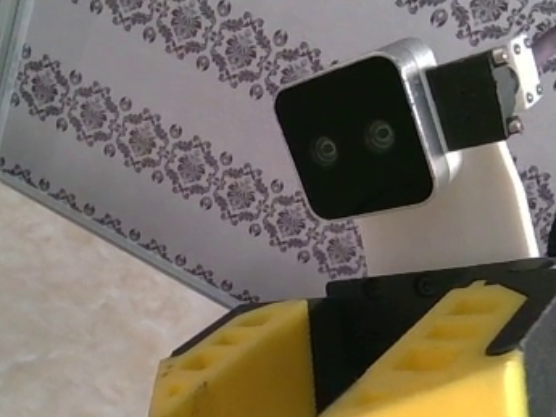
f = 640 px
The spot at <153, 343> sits 526 mm from the camera.
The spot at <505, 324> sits 117 mm from the camera.
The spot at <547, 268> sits 141 mm from the camera.
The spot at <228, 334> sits 162 mm from the camera.
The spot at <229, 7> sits 607 mm from the camera.
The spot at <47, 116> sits 693 mm from the camera.
